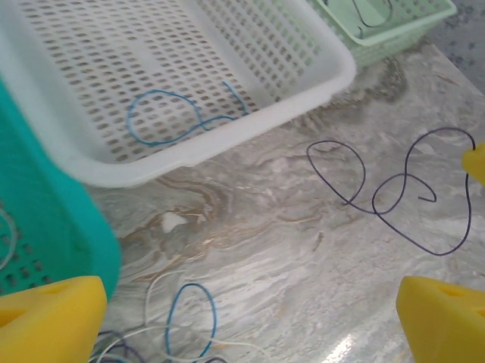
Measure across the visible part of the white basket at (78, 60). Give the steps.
Actual size ≈ 22.2 cm
Edge pixels: (13, 93), (333, 93)
Apparent size = 333 - 13 = 320 px
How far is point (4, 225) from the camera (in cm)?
22.7
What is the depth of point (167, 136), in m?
0.297
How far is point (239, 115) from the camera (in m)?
0.335
